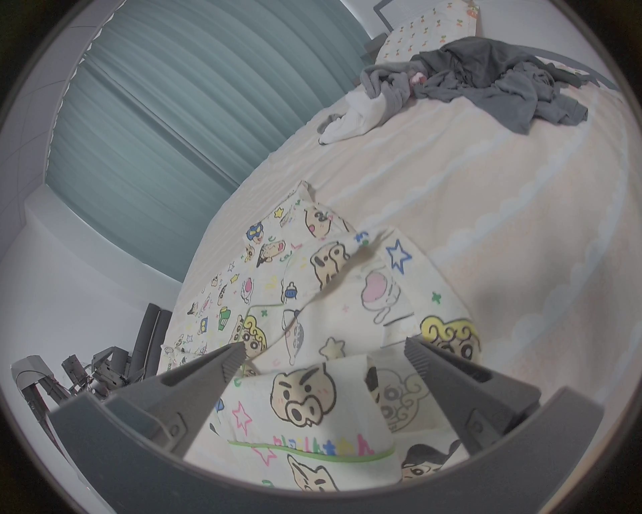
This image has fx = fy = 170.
Looking through the camera, point (285, 335) is about 0.165 meters away.
In this image, the depth of point (440, 199) is roughly 0.136 meters.
From the viewpoint of this photo, point (285, 296) is 0.186 meters away.
Seen from the camera, point (186, 253) lies at a depth of 1.750 meters.
